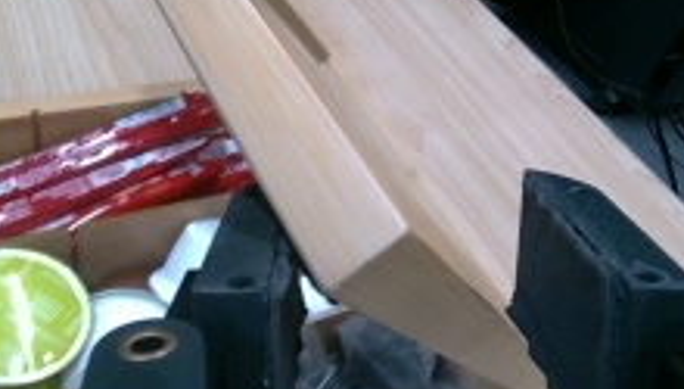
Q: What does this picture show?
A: A robot gripper's black jaws are around a light wooden piece at a wood-grain surface, with red packets and a round green-topped item in a compartment to the left.
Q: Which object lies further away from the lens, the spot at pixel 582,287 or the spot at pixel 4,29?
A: The spot at pixel 4,29.
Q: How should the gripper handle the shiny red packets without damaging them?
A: Grip them gently, since their thin wrapping could crush or tear.
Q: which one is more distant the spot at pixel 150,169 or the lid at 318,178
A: The spot at pixel 150,169.
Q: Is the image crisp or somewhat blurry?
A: It is somewhat blurry, with soft fine detail.
